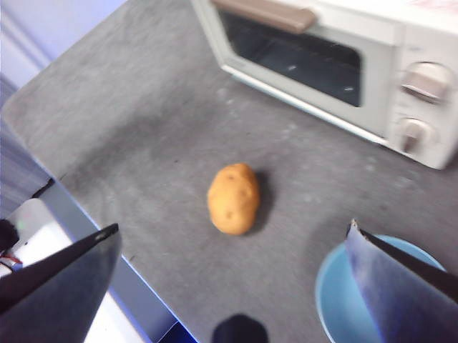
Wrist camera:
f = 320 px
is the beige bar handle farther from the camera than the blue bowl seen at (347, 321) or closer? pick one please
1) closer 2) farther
2
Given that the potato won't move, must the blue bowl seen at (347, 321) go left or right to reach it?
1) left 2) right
1
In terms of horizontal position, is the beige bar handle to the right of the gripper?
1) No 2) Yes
2
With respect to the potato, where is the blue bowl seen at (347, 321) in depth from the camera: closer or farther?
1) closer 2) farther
1
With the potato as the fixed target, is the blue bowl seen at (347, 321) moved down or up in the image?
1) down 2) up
2
